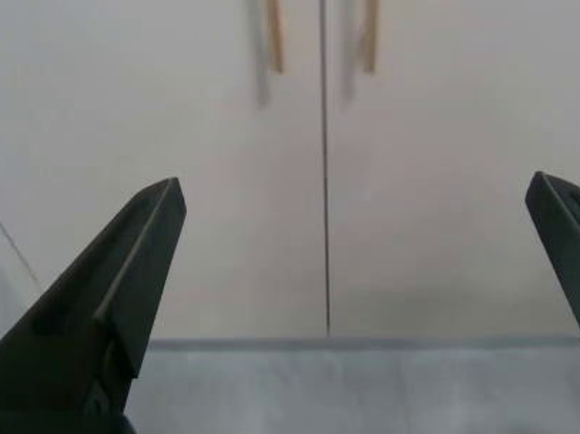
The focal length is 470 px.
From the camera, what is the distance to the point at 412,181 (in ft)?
1.699

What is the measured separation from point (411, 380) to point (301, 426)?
0.205m

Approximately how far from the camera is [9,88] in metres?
0.456

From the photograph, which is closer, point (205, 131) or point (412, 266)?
point (205, 131)

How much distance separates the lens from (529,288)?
645 mm

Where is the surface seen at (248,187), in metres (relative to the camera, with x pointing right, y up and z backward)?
(-0.046, 0.034, -0.530)

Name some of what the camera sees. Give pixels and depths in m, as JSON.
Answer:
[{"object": "double cabinet doors", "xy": [325, 134], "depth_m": 0.481}]

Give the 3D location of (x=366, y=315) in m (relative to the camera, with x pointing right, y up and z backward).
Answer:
(0.117, -0.149, -0.702)

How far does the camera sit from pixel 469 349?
841 mm

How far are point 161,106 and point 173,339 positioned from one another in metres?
0.423

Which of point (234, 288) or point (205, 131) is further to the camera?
point (234, 288)

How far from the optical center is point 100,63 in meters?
0.435

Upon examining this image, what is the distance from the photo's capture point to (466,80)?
0.430m

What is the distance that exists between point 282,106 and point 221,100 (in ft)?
0.195

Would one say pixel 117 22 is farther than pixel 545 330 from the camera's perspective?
No

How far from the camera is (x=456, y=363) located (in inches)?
32.35

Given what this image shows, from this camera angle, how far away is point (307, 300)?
0.678 metres

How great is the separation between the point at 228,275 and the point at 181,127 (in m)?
0.235
